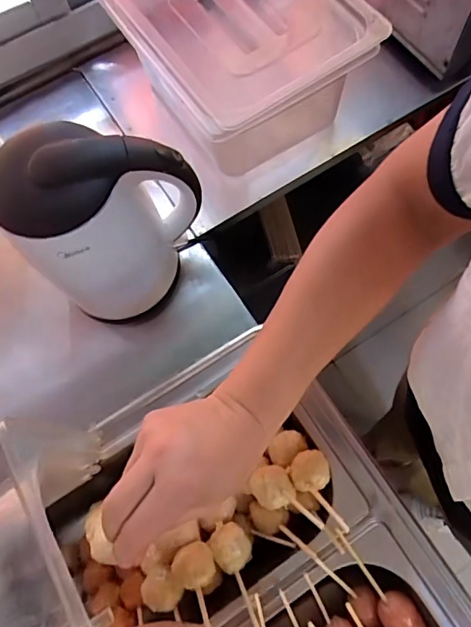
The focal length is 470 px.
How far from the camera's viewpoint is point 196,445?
1.034 ft

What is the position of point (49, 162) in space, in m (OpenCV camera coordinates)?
(-0.175, -0.143, 0.446)

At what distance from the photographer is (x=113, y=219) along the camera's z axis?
1.671ft

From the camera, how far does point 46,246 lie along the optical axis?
45.2cm

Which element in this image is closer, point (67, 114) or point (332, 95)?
point (332, 95)

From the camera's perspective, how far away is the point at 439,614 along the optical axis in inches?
14.84

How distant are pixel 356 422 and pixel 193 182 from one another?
107.5 centimetres

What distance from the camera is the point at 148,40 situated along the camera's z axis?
0.610m

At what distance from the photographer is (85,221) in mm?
446

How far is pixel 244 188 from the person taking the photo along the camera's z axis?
0.731 metres

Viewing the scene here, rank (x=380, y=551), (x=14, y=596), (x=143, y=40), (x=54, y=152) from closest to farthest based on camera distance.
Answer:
(x=14, y=596)
(x=380, y=551)
(x=54, y=152)
(x=143, y=40)

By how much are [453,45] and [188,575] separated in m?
0.753

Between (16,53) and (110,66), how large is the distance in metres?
0.145

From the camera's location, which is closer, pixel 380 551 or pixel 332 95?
pixel 380 551

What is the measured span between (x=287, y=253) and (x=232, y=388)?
672 millimetres

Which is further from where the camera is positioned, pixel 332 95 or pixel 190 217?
pixel 332 95

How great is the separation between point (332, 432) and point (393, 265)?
165 mm

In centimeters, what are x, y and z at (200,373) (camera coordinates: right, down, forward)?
(-3.3, 5.7, 45.4)

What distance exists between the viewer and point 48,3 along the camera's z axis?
714 millimetres

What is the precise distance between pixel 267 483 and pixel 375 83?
2.230 feet

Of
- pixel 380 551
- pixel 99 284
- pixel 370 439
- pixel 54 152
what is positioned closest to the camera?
pixel 380 551

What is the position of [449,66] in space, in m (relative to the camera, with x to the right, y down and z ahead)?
(0.332, -0.383, 0.703)

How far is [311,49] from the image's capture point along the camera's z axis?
0.591 m
